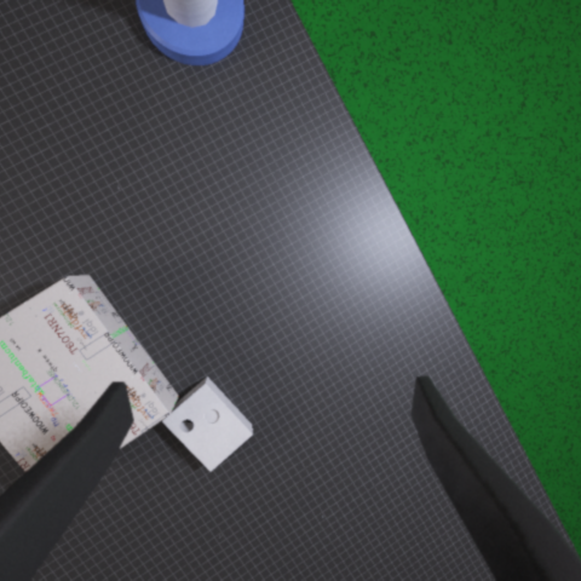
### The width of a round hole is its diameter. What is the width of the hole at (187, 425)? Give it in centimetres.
1.2

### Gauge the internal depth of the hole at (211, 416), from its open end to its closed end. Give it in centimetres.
0.3

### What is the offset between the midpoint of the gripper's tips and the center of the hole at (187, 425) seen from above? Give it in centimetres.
11.0

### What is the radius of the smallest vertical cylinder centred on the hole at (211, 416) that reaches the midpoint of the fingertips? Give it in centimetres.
9.4

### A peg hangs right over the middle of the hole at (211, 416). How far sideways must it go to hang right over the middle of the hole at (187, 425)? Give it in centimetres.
2.3

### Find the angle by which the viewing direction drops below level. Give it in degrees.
82

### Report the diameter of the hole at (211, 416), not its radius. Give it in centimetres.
1.4

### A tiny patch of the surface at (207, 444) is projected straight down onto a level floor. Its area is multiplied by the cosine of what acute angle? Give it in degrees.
0

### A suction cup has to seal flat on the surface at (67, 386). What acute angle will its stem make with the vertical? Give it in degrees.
0

